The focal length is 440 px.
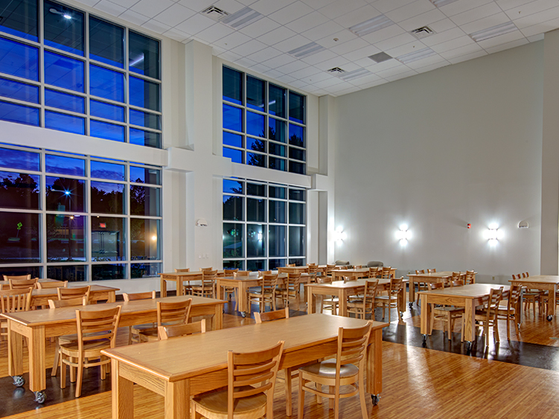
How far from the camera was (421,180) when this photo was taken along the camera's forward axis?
14423mm

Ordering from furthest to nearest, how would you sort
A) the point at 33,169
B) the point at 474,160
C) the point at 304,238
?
the point at 304,238
the point at 474,160
the point at 33,169

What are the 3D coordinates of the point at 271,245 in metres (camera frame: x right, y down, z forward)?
(-0.23, 1.28, 16.09)

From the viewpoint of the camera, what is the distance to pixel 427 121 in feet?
46.9

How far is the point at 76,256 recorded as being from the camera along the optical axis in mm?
11644

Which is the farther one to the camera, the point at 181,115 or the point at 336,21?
the point at 181,115

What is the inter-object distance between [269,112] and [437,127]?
593cm

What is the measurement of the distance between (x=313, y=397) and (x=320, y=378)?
863 mm

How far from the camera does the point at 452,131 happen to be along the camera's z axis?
13.6 metres

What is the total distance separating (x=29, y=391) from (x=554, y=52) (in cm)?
1317

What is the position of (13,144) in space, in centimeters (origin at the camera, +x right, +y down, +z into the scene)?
(-574, -144, 1063)

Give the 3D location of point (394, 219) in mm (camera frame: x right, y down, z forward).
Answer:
(4112, 366, 15225)

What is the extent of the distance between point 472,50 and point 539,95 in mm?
2387

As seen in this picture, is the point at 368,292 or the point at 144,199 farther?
the point at 144,199

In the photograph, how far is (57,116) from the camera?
37.7ft

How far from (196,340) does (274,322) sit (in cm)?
101

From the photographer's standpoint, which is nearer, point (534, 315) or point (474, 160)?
point (534, 315)

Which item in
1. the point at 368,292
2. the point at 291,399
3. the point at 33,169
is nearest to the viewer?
the point at 291,399

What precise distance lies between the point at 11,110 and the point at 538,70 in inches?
527

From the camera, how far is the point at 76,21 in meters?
11.8

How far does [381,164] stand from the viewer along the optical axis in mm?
15685

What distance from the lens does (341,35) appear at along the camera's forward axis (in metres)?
12.0

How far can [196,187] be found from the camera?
12919 millimetres
